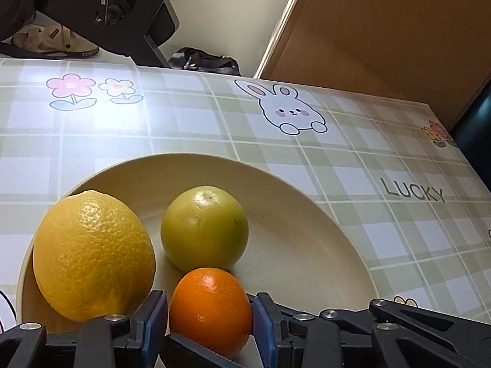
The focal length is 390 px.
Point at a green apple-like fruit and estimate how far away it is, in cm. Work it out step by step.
Position in the image: (205, 227)
Edges: (161, 232), (247, 224)
Apparent size = √((247 - 161)² + (232 - 224)²) = 86 px
Real size ≈ 4.3 cm
Distance from the camera = focal length · real size / apparent size = 390 · 4.3 / 86 = 19.5 cm
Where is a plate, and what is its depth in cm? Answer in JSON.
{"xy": [299, 258], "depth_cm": 23.0}
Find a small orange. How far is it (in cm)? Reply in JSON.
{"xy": [210, 311], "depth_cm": 14.0}
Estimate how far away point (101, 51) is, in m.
1.106
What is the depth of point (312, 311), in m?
0.212
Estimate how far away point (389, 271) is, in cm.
25.6
